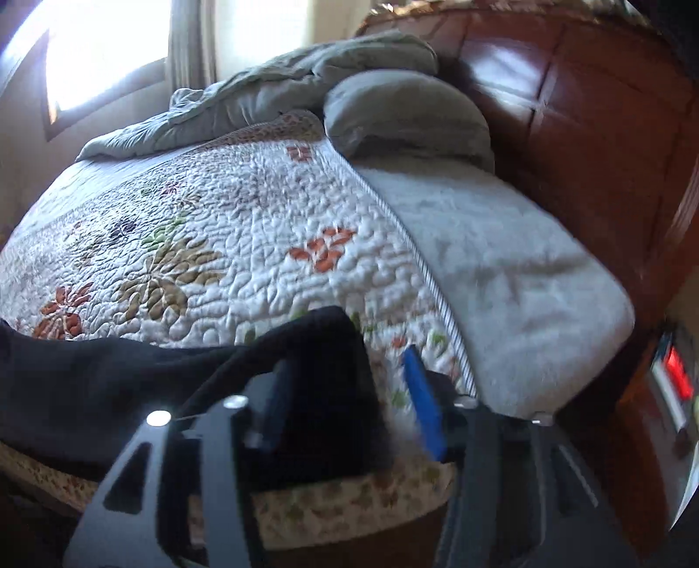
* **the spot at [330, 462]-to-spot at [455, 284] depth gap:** 115 mm.
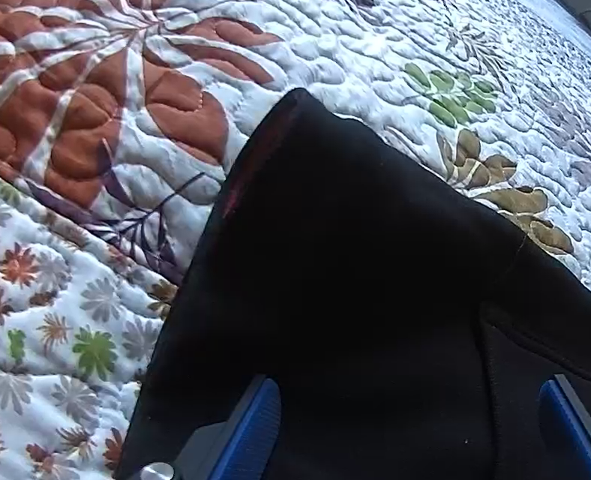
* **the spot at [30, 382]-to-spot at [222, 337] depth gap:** 25 mm.
